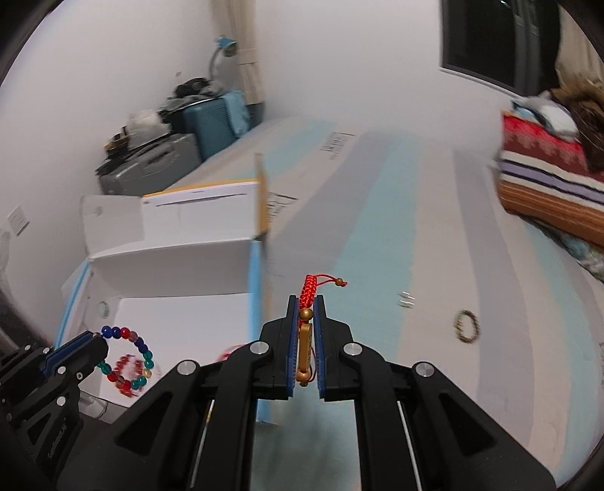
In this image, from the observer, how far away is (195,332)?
0.330 meters

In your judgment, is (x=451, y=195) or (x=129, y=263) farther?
(x=451, y=195)

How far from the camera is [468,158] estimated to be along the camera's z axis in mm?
853

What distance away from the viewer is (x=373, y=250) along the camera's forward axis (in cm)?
47.7

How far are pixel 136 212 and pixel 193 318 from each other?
1.112ft

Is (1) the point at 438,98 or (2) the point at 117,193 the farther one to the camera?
(1) the point at 438,98

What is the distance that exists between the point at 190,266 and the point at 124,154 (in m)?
0.785

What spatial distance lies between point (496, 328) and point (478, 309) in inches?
2.22

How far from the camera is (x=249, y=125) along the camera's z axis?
1.184 meters

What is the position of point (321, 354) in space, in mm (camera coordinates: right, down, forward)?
(5, 40, 80)

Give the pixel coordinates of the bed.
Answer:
(497, 371)

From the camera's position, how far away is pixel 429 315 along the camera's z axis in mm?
347

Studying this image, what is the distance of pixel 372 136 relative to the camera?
0.993m

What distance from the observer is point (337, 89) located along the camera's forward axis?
1004 millimetres

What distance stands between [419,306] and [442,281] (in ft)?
0.294

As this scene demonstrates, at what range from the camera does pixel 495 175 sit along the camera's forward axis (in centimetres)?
75.7

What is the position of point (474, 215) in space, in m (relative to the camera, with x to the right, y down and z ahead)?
(0.518, -0.096, 0.588)

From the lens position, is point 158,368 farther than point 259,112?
No
